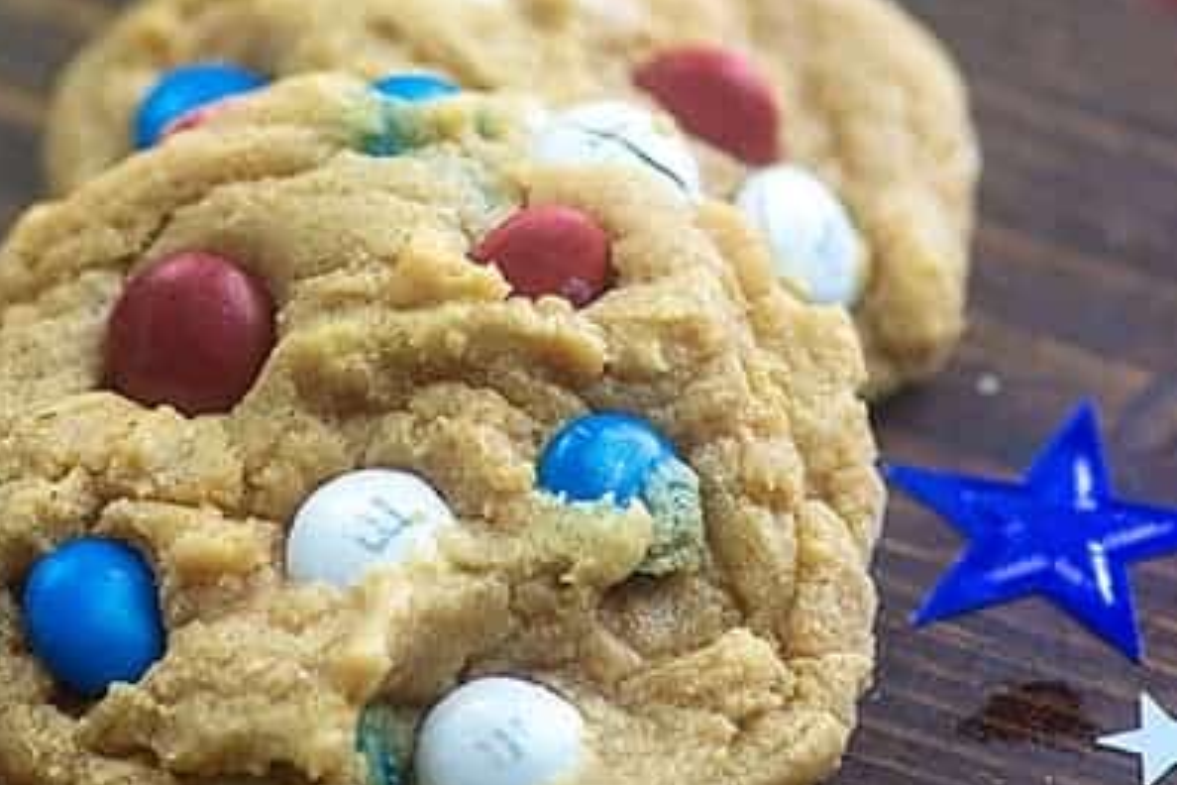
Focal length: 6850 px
### How wide do my fingers need to spread to hold the red m&m candy seen at (188, 334) (mm)?
13 mm

### I'd like the real length of the white m&m candy seen at (613, 141), please. I need it in mm.
12 mm

### How far do you reckon the white m&m candy seen at (613, 141) is from the red m&m candy seen at (188, 334) (mm)?
37 mm

### How far is the round cookie seen at (384, 542) from where the picture was taken (mm)?
490 mm

### Depth estimate for the white m&m candy seen at (613, 141), please. I need it in mm.
516 mm

